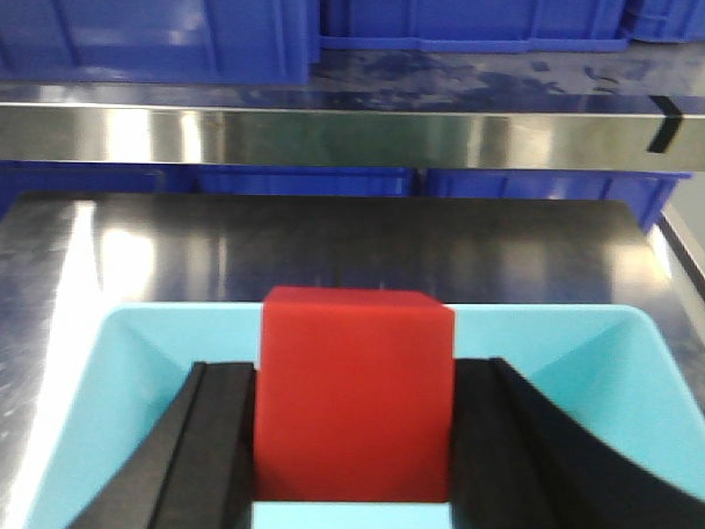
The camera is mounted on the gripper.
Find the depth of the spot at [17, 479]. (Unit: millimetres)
365
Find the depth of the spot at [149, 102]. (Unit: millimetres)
511
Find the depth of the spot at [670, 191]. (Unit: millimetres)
927
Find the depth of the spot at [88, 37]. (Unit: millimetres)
530
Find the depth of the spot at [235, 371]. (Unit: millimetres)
113
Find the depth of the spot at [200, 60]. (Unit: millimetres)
548
